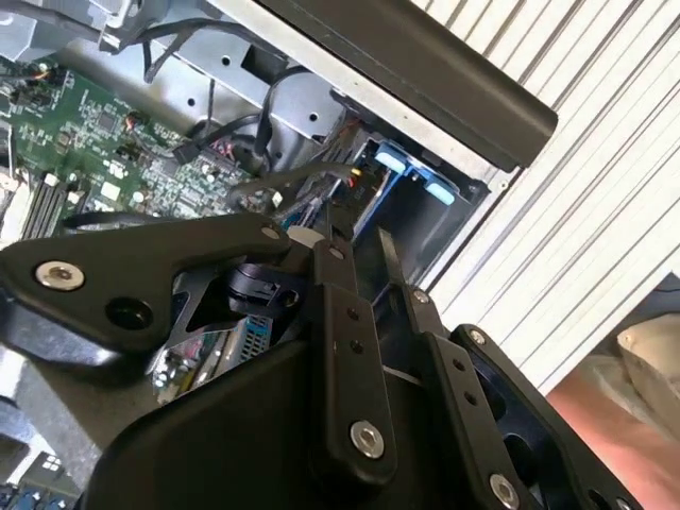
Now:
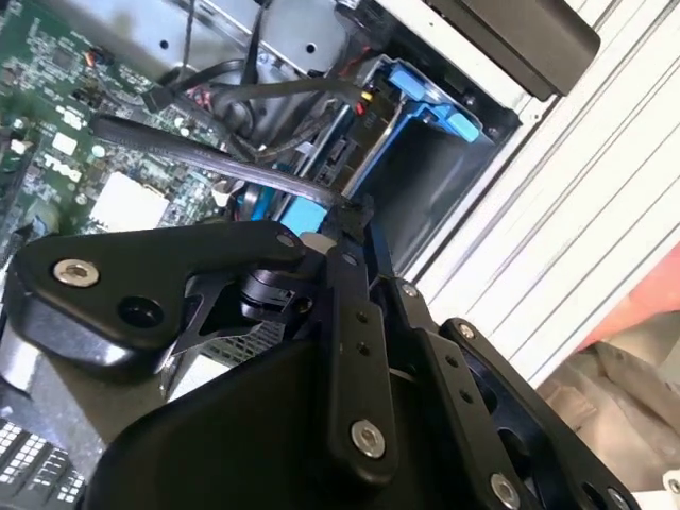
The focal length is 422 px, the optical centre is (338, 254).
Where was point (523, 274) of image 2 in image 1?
[526, 293]
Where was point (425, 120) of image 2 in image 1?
[414, 178]
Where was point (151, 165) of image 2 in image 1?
[183, 206]
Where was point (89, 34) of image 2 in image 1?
[129, 99]
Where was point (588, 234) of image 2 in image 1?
[589, 254]
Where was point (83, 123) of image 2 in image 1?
[125, 173]
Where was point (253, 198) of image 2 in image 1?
hidden
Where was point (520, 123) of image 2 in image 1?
[489, 191]
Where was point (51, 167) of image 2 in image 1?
[100, 211]
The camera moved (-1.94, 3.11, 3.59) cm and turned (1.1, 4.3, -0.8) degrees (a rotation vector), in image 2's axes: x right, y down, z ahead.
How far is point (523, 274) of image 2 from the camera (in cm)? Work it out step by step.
Match in image 1: (526, 293)
Lens distortion: small
Without the rotation = (526, 293) rotated by (-1.1, -4.3, 0.8) degrees = (489, 302)
Disparity in x = 489 - 523 = -34 px
Pixels from centre = 489 - 338 = 151 px
Depth = (focal length * move right - pixels from centre * move ahead) / disparity = (422 * (-1.94) - 151 * 3.59) / (-34) = (-818.68 - 542.09) / (-34) = -1360.77 / (-34) = 40.0 cm
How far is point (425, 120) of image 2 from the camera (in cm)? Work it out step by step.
Match in image 1: (414, 178)
Lens distortion: small
Without the rotation = (414, 178) rotated by (-1.1, -4.3, 0.8) degrees = (382, 188)
Disparity in y = 188 - 120 = 68 px
Pixels from centre = 188 - 254 = -66 px
Depth = (focal length * move down - pixels from centre * move ahead) / disparity = (422 * 3.11 - (-66) * 3.59) / 68 = (1312.42 - (-236.94)) / 68 = 1549.36 / 68 = 22.8 cm
